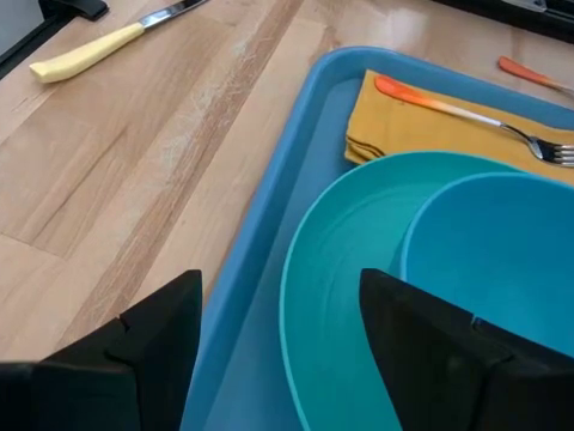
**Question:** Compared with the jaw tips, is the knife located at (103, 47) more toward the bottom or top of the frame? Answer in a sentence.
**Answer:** The knife located at (103, 47) is nearer the top of the frame than the jaw tips.

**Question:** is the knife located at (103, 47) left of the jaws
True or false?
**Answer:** true

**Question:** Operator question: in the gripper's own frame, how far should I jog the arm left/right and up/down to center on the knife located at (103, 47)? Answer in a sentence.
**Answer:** The gripper should go 12.7 cm left and 7.6 cm up.

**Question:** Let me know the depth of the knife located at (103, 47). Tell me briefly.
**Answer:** About 32.6 cm.

